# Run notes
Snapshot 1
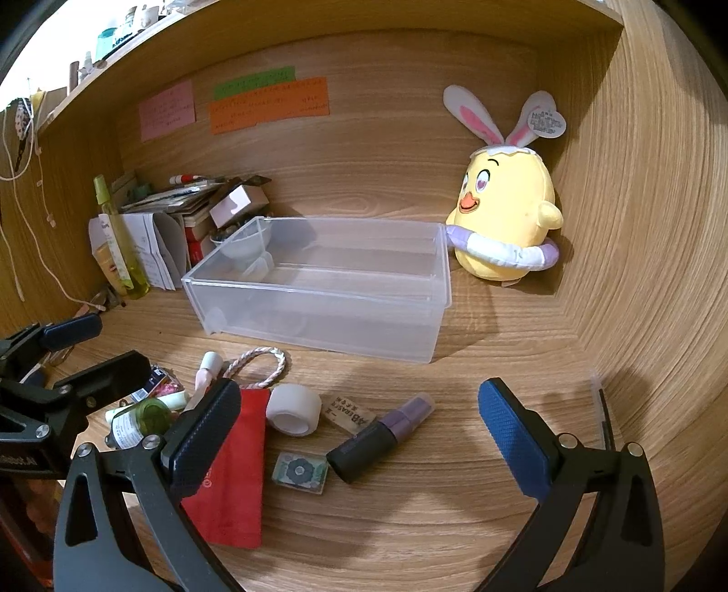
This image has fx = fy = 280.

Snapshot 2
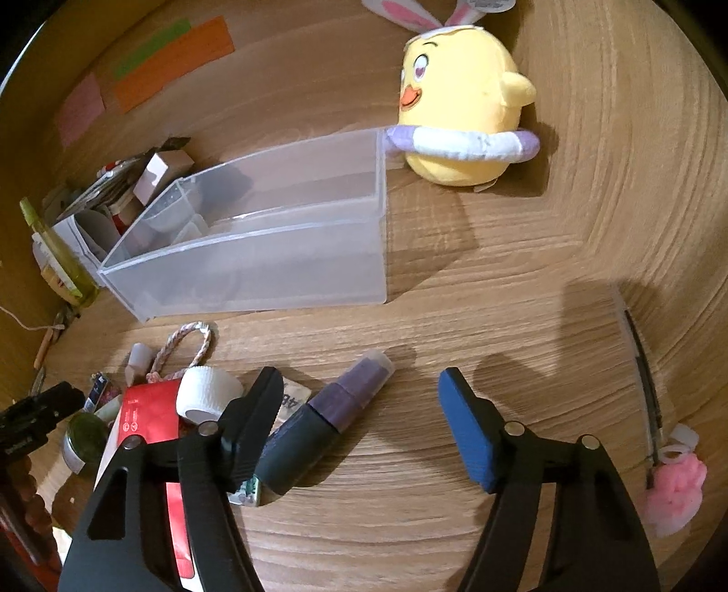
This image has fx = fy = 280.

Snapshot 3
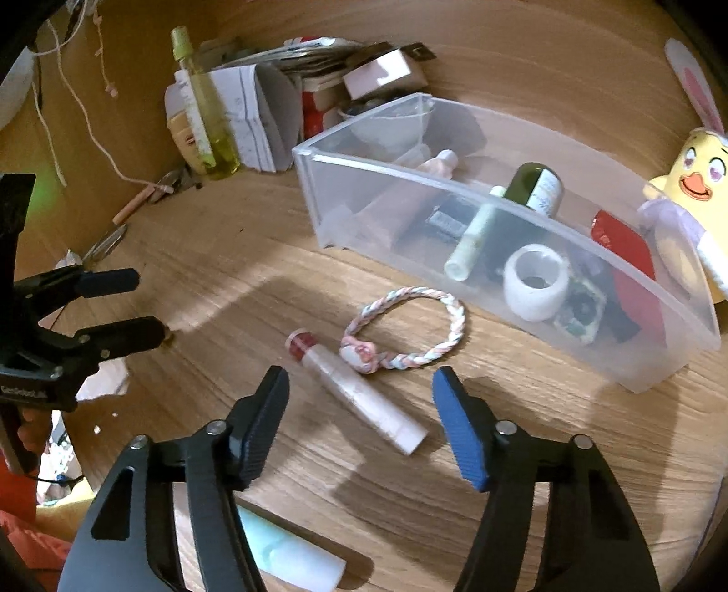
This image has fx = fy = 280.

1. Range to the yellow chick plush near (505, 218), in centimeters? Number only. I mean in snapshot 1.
26.6
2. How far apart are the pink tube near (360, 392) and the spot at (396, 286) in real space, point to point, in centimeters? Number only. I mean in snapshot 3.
7.5
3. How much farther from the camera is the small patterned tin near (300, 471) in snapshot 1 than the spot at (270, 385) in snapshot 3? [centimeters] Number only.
7.1
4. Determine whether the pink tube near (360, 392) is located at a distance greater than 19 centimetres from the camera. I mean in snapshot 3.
No
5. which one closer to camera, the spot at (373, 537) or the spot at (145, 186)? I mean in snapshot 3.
spot at (373, 537)
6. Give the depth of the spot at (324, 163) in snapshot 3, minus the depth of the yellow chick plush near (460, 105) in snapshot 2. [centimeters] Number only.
-4.1
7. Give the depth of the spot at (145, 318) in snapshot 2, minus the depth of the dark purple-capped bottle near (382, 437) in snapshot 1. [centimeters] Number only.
5.9
